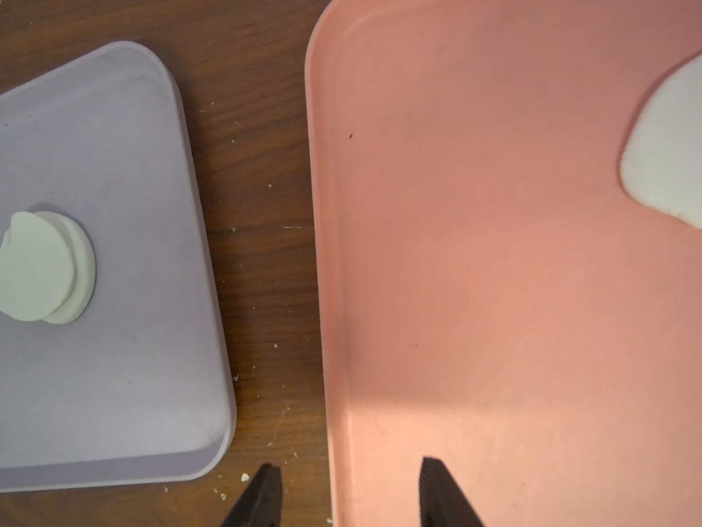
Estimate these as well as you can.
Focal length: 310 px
Suppose the picture is rotated 360 degrees. Which side of the gripper would the dough at (x=696, y=156) then be on, left or right? Answer in JSON. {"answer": "right"}
If the dough at (x=696, y=156) were nudged away from the picture's centre line, which way would it travel, left or right? Answer in JSON. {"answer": "right"}
